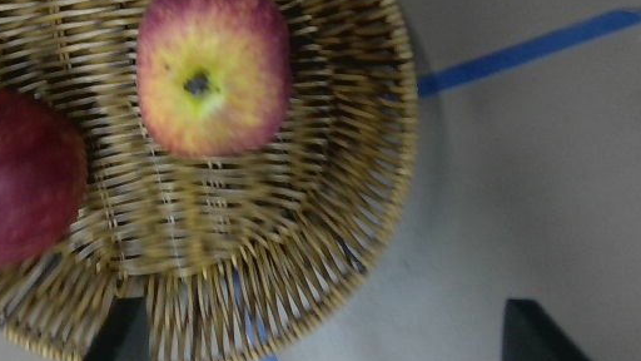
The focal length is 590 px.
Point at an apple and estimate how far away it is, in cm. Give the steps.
Pixel: (213, 41)
Opposite edges: (137, 69), (289, 69)
Apparent span = 289 − 137 = 152 px
Real span ≈ 6.1 cm
Depth = focal length × real span ÷ apparent span = 590 × 6.1 ÷ 152 = 23.7 cm
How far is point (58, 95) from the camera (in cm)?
29.1
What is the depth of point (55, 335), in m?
0.29
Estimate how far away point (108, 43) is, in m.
0.28
